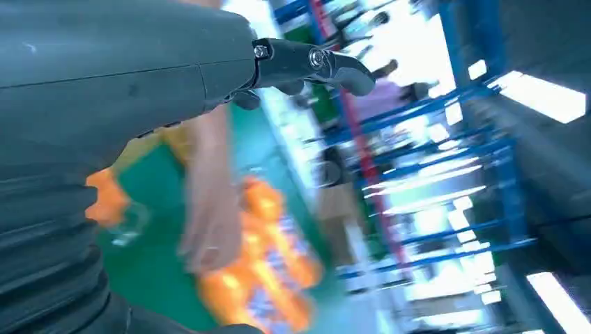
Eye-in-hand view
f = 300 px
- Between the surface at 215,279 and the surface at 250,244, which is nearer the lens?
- The surface at 215,279.
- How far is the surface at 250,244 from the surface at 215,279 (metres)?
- 0.089 m.
